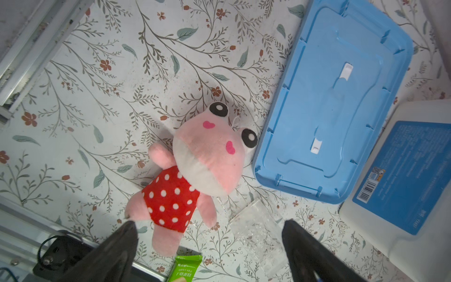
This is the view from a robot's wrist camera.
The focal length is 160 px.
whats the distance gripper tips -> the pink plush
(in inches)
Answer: My estimate: 4.1 in.
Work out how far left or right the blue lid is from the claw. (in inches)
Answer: 8.6 in to the right or so.
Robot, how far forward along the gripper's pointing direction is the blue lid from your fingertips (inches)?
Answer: Approx. 8.6 in.
